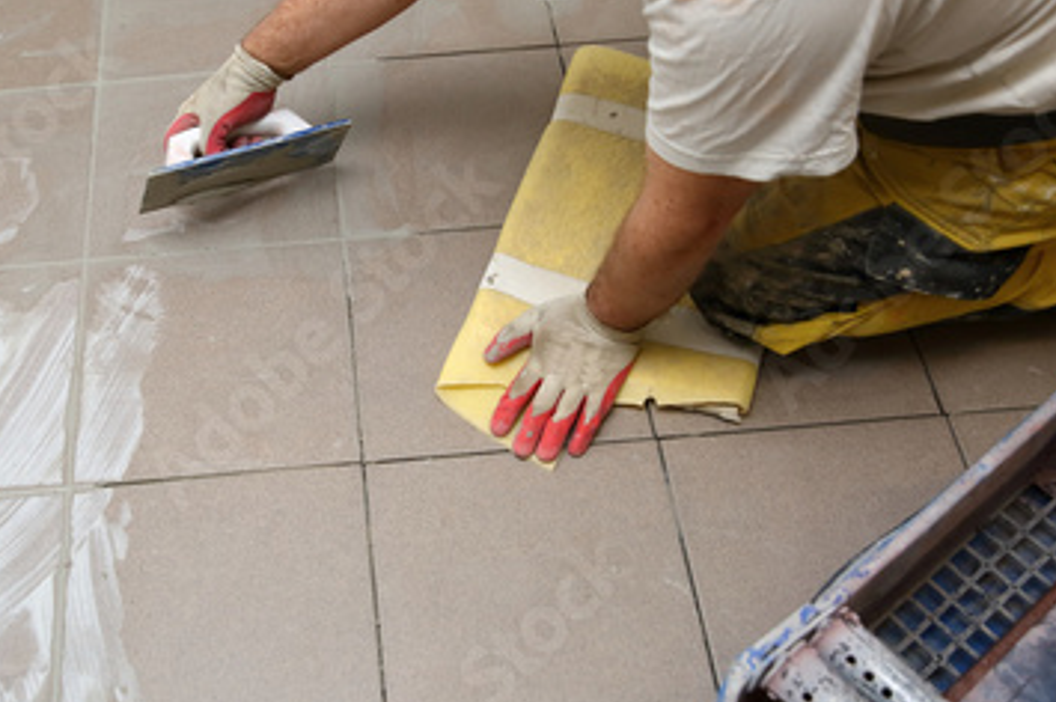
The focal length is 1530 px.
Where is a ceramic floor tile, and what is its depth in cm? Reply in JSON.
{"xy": [533, 602], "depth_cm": 150.0}
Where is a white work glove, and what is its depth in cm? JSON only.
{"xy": [560, 376], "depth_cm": 158.5}
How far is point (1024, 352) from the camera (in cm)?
163.4
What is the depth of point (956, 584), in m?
1.41
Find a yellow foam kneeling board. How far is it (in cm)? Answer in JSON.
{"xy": [575, 248], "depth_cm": 170.8}
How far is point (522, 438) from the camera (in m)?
1.58
